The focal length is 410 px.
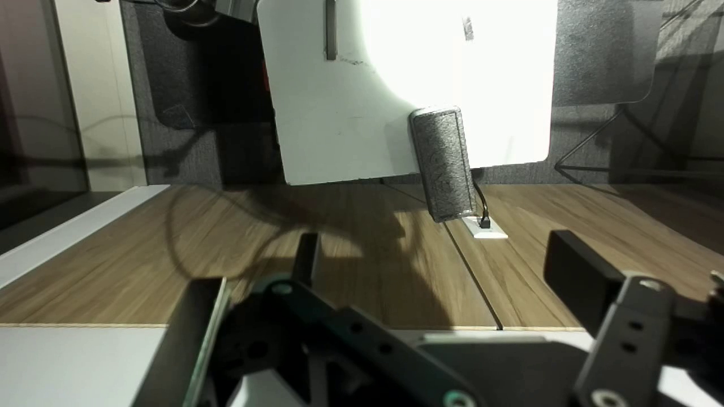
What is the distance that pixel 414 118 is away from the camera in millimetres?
444

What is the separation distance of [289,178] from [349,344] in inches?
16.30

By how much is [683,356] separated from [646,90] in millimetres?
502

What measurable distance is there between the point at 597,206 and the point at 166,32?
1.26 meters

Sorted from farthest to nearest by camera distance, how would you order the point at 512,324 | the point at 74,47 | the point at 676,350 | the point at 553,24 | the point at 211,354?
the point at 74,47
the point at 512,324
the point at 553,24
the point at 676,350
the point at 211,354

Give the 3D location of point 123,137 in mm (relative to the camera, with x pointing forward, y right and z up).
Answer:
(1475, -844, 233)

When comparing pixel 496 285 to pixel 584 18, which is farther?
pixel 496 285

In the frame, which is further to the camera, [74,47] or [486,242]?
[74,47]

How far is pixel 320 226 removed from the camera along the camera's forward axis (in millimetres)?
1144

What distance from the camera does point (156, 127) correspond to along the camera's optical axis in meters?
1.49

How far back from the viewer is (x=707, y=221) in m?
1.14

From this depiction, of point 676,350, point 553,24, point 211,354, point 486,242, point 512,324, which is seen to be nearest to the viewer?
point 211,354

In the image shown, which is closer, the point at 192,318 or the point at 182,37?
the point at 192,318

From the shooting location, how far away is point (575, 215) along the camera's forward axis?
120.6 cm

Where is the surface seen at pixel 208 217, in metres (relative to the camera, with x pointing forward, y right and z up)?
(1.217, -0.446, -0.044)

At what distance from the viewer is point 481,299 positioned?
2.522ft

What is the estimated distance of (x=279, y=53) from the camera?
1.436 feet

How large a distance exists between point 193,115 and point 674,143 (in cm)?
163.3

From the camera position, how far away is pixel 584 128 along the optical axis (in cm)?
146.3

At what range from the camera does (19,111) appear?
1.44 m

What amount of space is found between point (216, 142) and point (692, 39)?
1.65m

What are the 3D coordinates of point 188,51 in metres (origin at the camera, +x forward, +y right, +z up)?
(0.489, -0.204, 0.179)

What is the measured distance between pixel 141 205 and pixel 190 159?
267 mm
